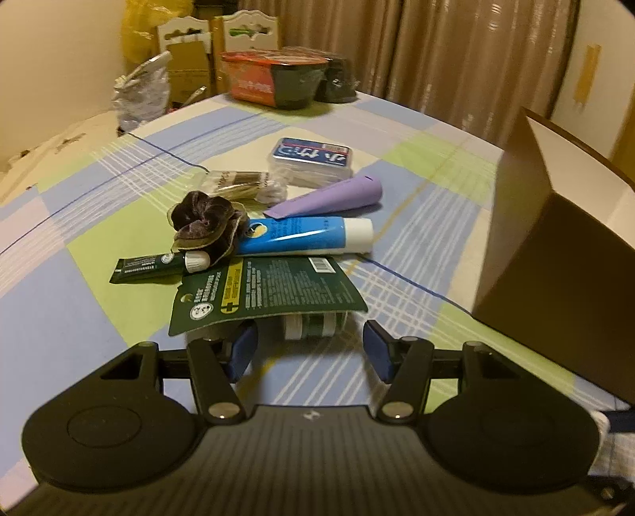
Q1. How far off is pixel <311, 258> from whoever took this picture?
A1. 22.4 cm.

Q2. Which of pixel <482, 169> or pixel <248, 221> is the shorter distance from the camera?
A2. Pixel <248, 221>.

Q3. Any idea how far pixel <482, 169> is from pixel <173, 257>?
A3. 43.8 cm.

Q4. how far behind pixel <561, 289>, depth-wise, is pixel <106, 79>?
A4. 96.3 cm.

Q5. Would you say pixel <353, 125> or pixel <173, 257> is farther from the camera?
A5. Pixel <353, 125>.

